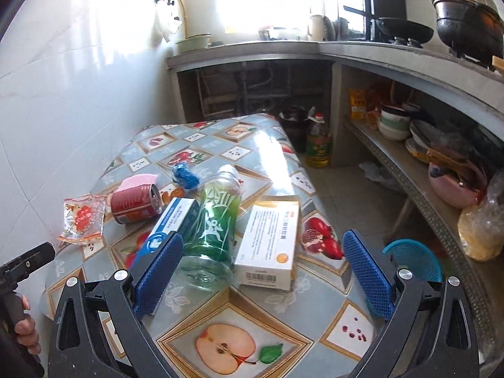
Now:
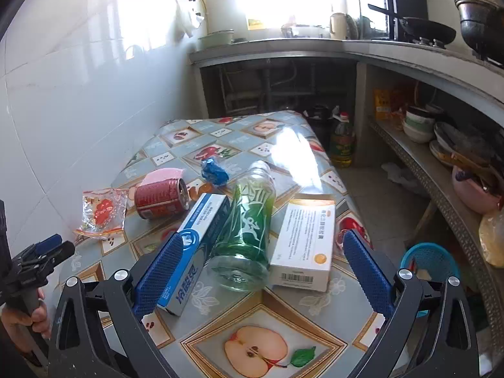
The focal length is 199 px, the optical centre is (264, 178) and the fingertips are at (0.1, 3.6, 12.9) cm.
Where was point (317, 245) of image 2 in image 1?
[279, 245]
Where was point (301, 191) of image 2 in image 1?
[268, 193]
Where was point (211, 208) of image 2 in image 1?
[180, 212]
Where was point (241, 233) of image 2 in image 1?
[205, 235]
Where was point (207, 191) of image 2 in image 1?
[178, 196]
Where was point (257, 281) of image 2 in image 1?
[222, 281]
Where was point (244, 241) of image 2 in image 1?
[208, 242]
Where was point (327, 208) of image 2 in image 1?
[291, 209]
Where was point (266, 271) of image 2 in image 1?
[230, 270]
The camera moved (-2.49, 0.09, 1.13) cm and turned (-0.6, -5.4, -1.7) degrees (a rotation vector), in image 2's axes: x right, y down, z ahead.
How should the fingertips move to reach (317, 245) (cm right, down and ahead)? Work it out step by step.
Match in image 1: (279, 245)
Lens distortion: too large to triangulate
Depth by eye ~ 22.6 cm
Right of the camera ~ 6.4 cm
Down from the camera ~ 8.1 cm
From the fingertips = (right, down, depth) - fingertips = (6.4, 8.1, 22.6) - (0.1, 3.6, 12.9) = (6.3, 4.5, 9.7) cm
Between the fingers? no
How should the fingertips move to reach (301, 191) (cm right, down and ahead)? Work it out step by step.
Match in image 1: (268, 193)
Lens distortion: small
Without the rotation = (268, 193) rotated by (0.6, 5.4, 1.7) degrees = (286, 191)
Disparity in x = 286 - 301 = -15 px
Pixels from centre = 286 - 264 = 22 px
Depth = (focal length * move right - pixels from centre * move ahead) / disparity = (199 * (-2.49) - 22 * 1.13) / (-15) = (-495.51 - 24.86) / (-15) = -520.37 / (-15) = 34.7 cm
Right of the camera ~ 6.6 cm
Down from the camera ~ 2.3 cm
From the fingertips = (right, down, depth) - fingertips = (6.6, 2.3, 34.7) - (0.1, 3.6, 12.9) = (6.5, -1.3, 21.8) cm
Between the fingers? no
